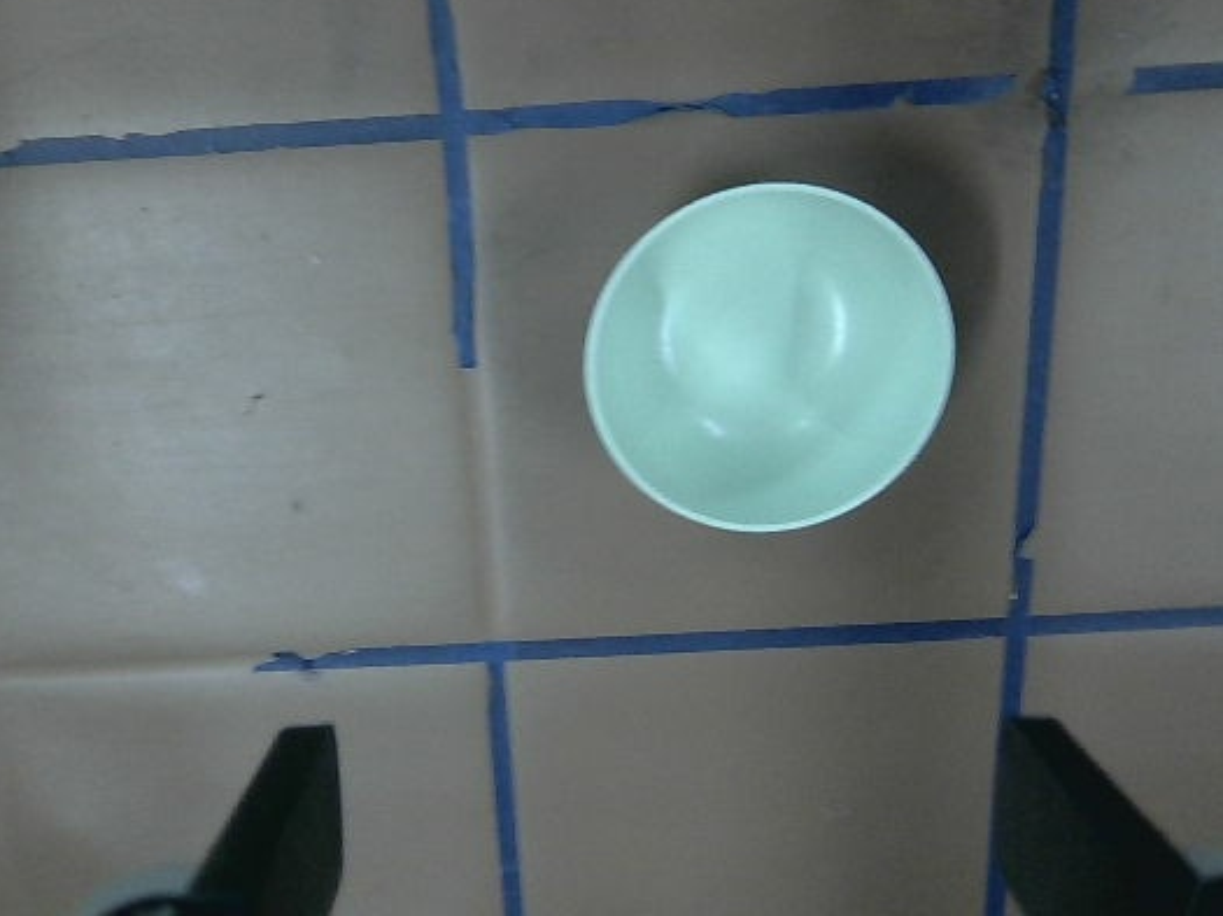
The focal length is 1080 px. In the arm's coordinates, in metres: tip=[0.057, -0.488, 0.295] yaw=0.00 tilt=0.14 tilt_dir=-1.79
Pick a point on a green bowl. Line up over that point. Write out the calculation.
Green bowl: pixel (772, 346)
Where the gripper would land: (635, 339)
Gap right in the image ≈ 0.057 m
Gap up in the image ≈ -0.007 m
Image right, in the arm's axes = (cos(yaw), sin(yaw)) = (cos(0.00), sin(0.00)) = (1.000, 0.000)
Image up, in the arm's axes = (-sin(yaw), cos(yaw)) = (0.000, 1.000)
Move = gap right * image right + gap up * image up = 0.057 * (1.000, 0.000) + (-0.007) * (0.000, 1.000) = (0.057, -0.007) m
Goal = tip + move = (0.057, -0.488) + (0.057, -0.007) = (0.114, -0.495) m
Distance to move = sqrt(0.057^2 + (-0.007)^2) = 0.057 m
Already lined up (within 0.02 m)? 0.057 >= 0.02, so no
